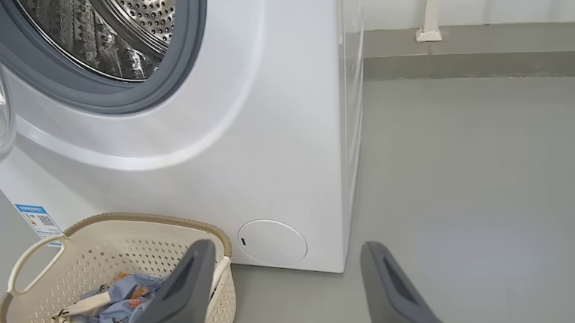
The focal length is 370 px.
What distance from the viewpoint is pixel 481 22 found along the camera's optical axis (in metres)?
1.191

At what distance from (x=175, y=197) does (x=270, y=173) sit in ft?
0.516

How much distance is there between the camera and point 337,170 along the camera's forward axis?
16.93 inches

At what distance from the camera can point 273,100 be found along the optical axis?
0.396 m

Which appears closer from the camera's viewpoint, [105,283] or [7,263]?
[105,283]

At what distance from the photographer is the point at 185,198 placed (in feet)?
1.705

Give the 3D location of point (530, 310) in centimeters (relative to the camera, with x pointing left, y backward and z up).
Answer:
(-32.2, -48.9, -19.8)

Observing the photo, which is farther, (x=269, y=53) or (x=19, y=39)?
(x=19, y=39)

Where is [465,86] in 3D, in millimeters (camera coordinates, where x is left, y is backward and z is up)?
(-480, -1046, 203)

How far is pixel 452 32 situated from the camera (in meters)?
1.152

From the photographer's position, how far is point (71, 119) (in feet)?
1.626

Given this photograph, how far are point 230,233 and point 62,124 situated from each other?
275mm

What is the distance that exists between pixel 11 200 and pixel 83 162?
0.710 feet

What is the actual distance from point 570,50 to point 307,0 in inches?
38.37

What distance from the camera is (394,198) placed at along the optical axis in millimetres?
700

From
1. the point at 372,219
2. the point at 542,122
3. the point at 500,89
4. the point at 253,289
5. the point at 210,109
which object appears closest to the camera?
the point at 210,109

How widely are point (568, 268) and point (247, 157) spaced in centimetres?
48.6

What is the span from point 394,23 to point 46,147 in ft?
3.224

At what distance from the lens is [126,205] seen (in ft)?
1.826

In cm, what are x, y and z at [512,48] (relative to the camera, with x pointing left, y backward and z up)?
(-60.2, -103.9, 30.1)

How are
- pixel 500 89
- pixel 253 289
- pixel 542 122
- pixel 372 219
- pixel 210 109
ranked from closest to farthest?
pixel 210 109 < pixel 253 289 < pixel 372 219 < pixel 542 122 < pixel 500 89

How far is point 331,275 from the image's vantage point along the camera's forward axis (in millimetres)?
573
